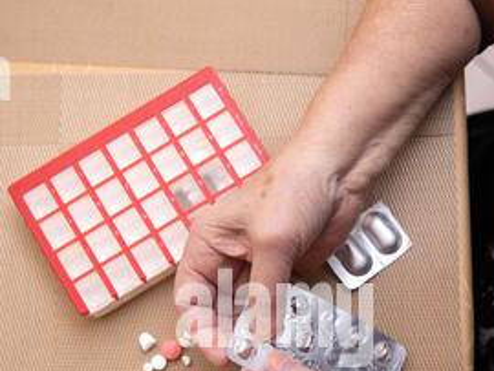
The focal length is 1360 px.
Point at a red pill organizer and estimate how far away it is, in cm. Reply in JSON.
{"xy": [138, 190], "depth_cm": 83.5}
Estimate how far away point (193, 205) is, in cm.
83.3
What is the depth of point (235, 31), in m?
0.861
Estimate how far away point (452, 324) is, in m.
0.826
